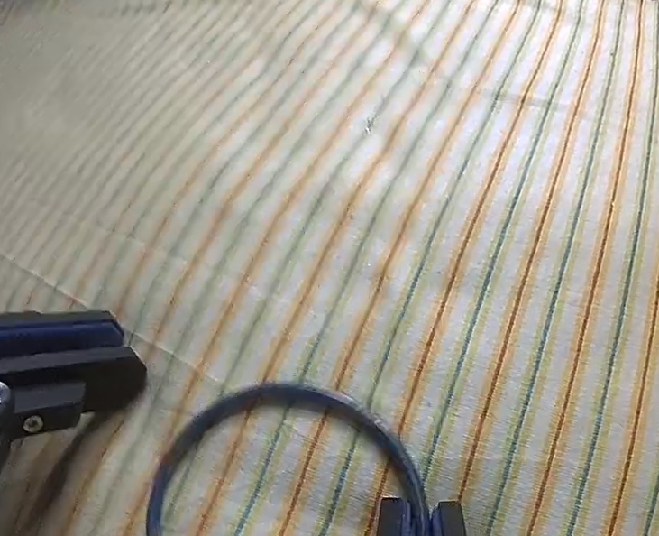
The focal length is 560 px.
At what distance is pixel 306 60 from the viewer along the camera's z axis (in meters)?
0.213

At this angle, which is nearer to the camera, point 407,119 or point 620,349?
point 620,349

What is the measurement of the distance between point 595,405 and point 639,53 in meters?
0.160

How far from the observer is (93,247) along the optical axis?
0.177 m

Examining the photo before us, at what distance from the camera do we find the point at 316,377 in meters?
0.138

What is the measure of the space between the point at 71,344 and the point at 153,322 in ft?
0.085

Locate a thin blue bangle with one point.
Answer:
(189, 454)

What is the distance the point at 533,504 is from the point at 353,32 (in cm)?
19.1

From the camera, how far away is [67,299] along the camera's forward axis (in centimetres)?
16.7

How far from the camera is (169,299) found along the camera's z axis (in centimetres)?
15.9

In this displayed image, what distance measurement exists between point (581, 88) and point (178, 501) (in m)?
0.189

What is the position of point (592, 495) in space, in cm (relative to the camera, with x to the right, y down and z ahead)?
(6.0, 5.1, 10.9)

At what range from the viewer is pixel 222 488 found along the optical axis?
0.127 m

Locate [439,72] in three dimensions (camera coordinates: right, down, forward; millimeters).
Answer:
(39, -75, 198)

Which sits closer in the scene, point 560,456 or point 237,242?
point 560,456

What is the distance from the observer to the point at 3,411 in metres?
0.104

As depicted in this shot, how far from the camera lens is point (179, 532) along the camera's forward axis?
122mm

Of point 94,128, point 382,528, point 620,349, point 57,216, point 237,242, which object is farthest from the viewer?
point 94,128
